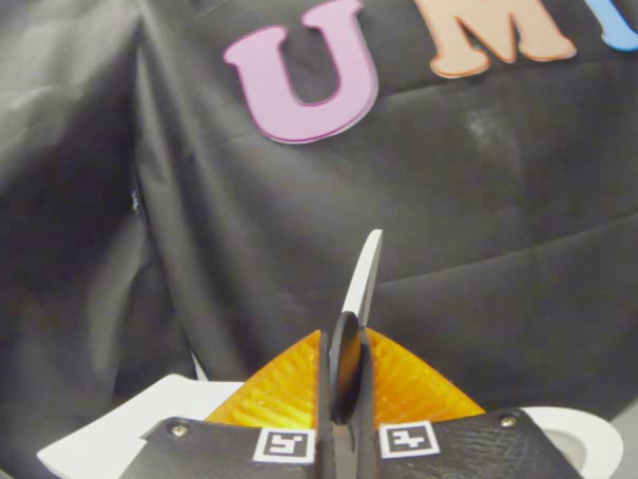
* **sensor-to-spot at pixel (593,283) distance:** 55.2 cm.
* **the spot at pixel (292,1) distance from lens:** 58.5 cm.
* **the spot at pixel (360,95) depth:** 60.8 cm.
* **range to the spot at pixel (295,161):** 67.2 cm.
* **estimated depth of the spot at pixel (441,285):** 63.6 cm.
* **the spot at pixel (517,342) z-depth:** 61.0 cm.
